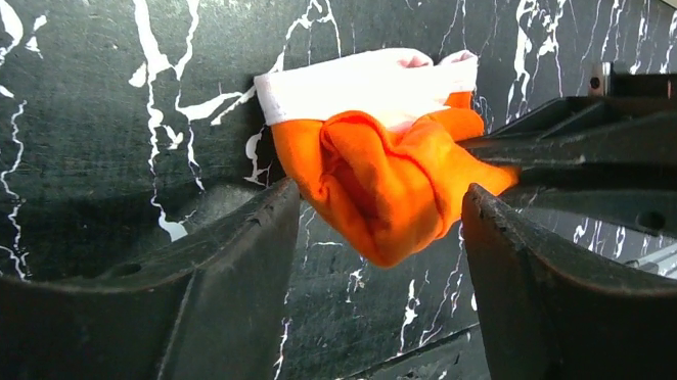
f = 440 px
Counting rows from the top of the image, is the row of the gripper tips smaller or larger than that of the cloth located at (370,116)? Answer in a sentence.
The row number is larger for the gripper tips.

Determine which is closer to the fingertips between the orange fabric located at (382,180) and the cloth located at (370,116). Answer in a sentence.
Of the orange fabric located at (382,180) and the cloth located at (370,116), the one with less distance to the fingertips is the orange fabric.

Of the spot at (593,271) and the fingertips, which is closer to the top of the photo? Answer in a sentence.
The fingertips are nearer the top of the photo than the spot at (593,271).

